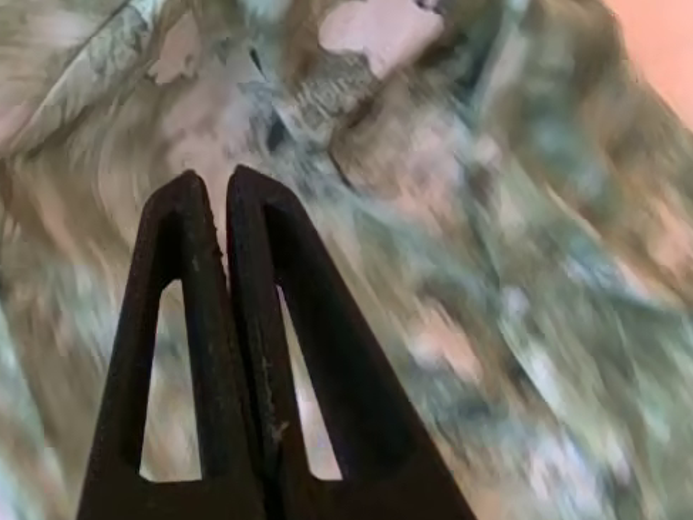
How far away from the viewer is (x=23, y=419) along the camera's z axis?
0.42 m

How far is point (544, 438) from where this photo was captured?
506 mm

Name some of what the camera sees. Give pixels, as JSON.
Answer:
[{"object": "shirt", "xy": [22, 3]}]

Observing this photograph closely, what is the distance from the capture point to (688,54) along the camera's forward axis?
64.9cm

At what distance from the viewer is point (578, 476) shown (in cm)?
50.8

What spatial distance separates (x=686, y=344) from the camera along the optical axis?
1.805 ft

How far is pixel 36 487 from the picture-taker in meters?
0.42

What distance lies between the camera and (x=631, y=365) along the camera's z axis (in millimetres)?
535
